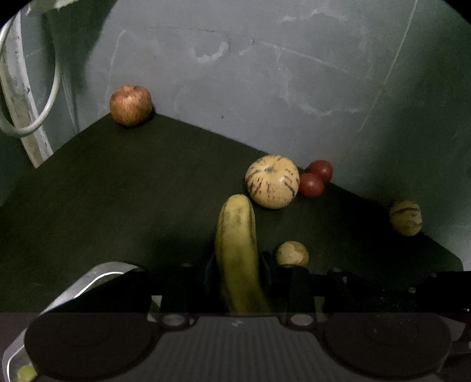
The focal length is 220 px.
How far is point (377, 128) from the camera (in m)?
0.204
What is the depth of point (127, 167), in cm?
23.4
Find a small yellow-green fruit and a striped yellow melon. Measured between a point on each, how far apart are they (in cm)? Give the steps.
Small yellow-green fruit: pixel (404, 214), depth: about 21.3 cm
Striped yellow melon: pixel (272, 178), depth: about 19.5 cm
Gap in the image plane: about 17.9 cm
Depth gap = 21.3 - 19.5 = 1.8 cm
Total distance = sqrt(gap in the image plane^2 + depth gap^2) = sqrt(17.9^2 + 1.8^2) = 18.0 cm
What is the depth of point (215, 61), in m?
0.225
